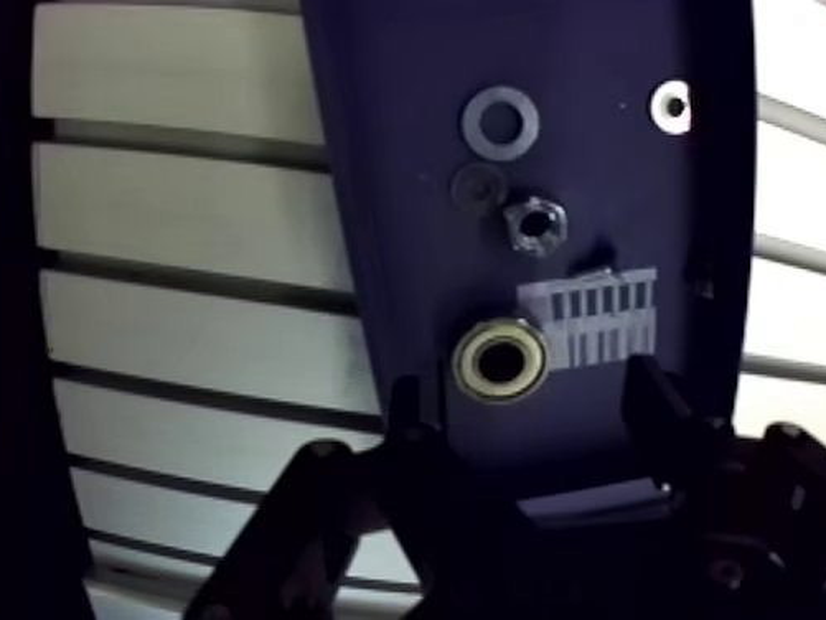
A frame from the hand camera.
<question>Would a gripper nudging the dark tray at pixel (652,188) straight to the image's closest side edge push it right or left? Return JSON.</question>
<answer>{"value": "right"}</answer>
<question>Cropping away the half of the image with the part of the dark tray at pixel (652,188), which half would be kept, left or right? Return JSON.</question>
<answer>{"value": "left"}</answer>
